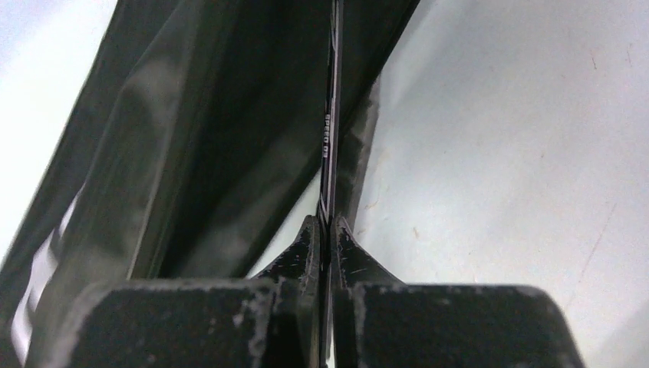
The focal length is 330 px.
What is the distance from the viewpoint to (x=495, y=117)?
23.0 cm

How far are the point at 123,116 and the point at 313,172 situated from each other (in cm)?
12.4

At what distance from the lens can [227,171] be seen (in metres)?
0.216

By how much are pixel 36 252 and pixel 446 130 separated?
0.274m

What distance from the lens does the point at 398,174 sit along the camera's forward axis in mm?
221

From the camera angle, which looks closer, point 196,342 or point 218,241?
point 196,342

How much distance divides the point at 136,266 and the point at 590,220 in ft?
1.009

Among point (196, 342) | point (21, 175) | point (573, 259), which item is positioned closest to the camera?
point (196, 342)

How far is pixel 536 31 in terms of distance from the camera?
0.236 meters

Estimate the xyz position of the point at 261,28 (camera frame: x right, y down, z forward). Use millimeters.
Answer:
(-41, -101, 216)

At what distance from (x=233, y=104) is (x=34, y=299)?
6.74 inches

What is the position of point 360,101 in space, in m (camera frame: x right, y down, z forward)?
(0.025, -0.056, 0.222)

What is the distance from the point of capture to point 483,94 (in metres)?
0.230

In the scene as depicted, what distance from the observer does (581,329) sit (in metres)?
0.227

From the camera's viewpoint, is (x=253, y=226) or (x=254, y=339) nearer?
(x=254, y=339)

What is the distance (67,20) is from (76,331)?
0.253m

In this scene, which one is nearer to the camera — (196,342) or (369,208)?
(196,342)

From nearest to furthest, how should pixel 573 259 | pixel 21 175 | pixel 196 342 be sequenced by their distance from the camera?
pixel 196 342, pixel 21 175, pixel 573 259

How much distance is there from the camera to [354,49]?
22.1cm

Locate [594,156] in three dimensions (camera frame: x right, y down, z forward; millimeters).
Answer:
(196, -20, 235)

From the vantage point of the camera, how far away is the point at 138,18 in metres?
0.213

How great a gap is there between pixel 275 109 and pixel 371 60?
0.240ft

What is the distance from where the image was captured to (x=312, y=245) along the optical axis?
107mm
